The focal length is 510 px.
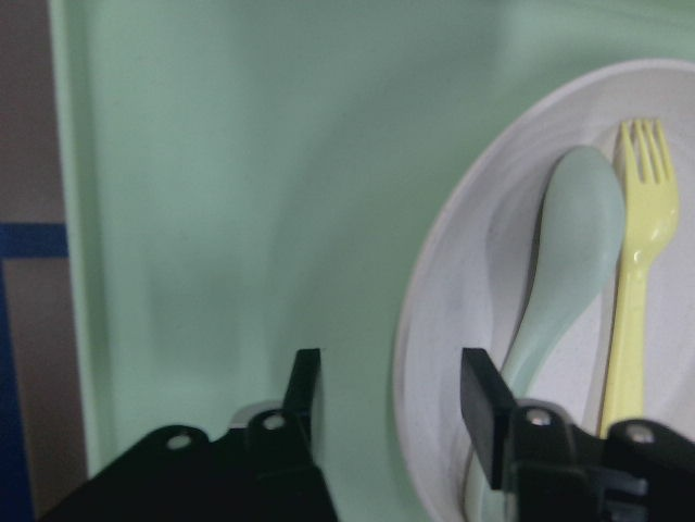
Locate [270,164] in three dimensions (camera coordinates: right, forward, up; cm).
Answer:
(-2.6, 15.5, 2.9)

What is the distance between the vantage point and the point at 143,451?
0.332 feet

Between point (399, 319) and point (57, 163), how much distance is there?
11.4 cm

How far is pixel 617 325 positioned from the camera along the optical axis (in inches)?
8.05

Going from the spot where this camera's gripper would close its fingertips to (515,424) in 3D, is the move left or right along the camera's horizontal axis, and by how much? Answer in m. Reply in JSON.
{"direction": "right", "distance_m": 0.023}

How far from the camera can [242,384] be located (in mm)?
166

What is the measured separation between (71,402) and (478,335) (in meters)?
0.135

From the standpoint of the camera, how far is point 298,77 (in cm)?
15.3

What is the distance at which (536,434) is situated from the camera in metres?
0.105

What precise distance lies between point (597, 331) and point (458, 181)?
0.292ft

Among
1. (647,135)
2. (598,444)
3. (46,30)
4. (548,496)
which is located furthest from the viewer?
(647,135)

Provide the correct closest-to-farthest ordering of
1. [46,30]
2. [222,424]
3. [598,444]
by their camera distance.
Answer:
[598,444], [46,30], [222,424]

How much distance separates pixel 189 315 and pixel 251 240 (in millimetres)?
30

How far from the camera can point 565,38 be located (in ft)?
0.591

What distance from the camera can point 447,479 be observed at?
0.625 feet

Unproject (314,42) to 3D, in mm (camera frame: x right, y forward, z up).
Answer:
(-13, 153, 65)

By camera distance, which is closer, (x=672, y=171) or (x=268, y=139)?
(x=268, y=139)

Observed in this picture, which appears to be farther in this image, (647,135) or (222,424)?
(647,135)

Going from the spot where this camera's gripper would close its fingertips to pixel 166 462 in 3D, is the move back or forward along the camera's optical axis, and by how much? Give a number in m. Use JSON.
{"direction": "back", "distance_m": 0.061}

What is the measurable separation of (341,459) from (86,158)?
128 millimetres

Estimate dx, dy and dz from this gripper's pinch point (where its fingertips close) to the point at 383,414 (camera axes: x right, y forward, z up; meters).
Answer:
(-0.002, 0.024, -0.017)

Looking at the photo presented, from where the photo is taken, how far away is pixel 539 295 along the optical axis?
18.3cm

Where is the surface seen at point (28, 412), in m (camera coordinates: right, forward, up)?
(-0.096, 0.148, -0.045)

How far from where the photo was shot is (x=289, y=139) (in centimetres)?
15.6

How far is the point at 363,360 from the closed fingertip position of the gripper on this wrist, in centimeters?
2.0

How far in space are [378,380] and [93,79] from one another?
12.8cm

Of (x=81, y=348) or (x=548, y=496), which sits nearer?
(x=548, y=496)
